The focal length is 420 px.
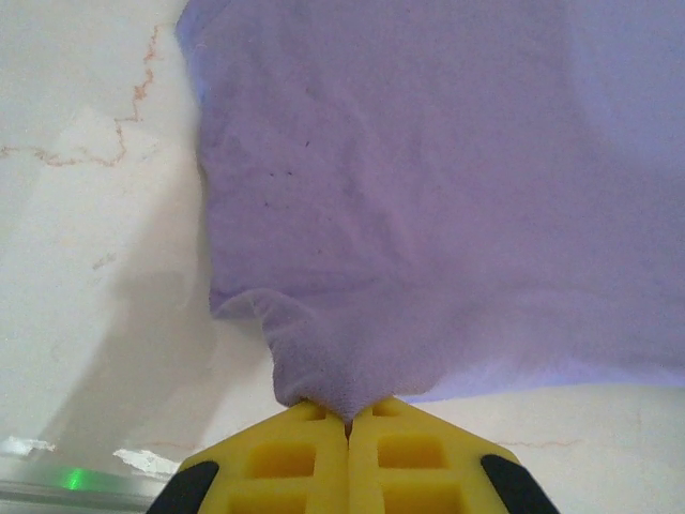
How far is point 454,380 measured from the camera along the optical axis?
0.891 feet

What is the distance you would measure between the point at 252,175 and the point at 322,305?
85 mm

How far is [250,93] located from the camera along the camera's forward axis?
0.248 m

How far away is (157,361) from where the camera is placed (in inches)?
8.78

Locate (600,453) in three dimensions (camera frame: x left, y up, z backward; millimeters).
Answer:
(-218, -167, -353)

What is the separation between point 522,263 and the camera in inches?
12.70

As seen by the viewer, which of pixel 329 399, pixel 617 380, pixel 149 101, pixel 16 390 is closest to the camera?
pixel 329 399

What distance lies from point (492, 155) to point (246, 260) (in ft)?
0.679

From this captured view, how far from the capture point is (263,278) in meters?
0.237

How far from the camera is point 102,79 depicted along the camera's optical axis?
221 mm

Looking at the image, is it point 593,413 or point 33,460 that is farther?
point 593,413

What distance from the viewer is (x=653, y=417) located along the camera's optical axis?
38.3cm

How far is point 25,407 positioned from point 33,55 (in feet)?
0.570

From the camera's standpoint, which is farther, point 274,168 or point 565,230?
point 565,230

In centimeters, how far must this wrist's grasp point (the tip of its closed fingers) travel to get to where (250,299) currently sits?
14.4

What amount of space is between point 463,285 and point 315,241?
0.114 metres

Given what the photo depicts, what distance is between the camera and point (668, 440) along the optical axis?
390 millimetres

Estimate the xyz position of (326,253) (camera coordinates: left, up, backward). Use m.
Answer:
(0.010, 0.002, -0.254)

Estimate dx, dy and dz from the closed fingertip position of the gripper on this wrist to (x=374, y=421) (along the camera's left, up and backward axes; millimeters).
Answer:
(-4, 5, 17)

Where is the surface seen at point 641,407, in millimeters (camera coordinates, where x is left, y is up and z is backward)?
(-271, -137, -378)

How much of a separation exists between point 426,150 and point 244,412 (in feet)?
0.687

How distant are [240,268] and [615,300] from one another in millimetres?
317

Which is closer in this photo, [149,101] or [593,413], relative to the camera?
[149,101]

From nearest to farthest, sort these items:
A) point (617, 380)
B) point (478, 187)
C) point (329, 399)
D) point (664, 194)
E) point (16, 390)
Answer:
point (329, 399)
point (16, 390)
point (478, 187)
point (617, 380)
point (664, 194)

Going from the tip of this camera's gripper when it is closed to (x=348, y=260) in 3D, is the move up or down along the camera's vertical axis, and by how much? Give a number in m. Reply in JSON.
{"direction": "up", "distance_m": 0.032}

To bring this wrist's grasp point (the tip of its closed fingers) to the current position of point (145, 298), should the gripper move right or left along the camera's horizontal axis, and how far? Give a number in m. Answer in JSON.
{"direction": "left", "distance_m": 0.107}

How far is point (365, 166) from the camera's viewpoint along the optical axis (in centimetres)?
27.4
